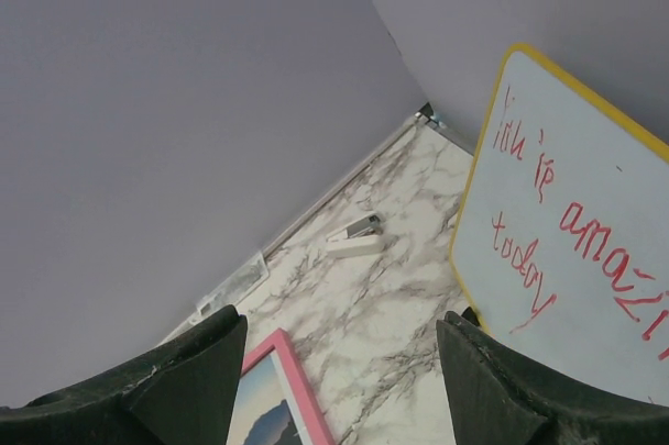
is the board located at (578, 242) more right than the gripper fingers
[A] Yes
[B] No
A
In gripper-forward terms, how far away is the board from the tips?
[A] 0.030 m
[B] 0.142 m
[C] 0.065 m
[D] 0.014 m
B
